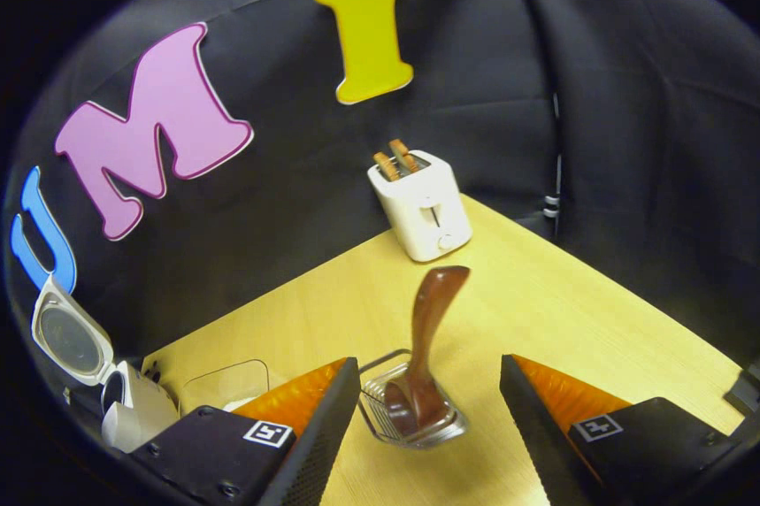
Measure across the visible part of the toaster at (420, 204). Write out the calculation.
Real span ≈ 12.3 cm
Edge pixels: (389, 219), (457, 187)
Span in the image = sqrt((457 - 389)^2 + (219 - 187)^2) = 75 px
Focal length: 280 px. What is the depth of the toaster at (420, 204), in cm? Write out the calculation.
Distance = focal length * real span / span in the image = 280 * 12.3 / 75 = 45.9 cm
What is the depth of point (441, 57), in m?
0.45
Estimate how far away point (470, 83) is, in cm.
48.8
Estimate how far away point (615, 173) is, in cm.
45.8
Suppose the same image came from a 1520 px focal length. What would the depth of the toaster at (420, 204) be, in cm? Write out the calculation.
Distance = focal length * real span / span in the image = 1520 * 12.3 / 75 = 249.3 cm
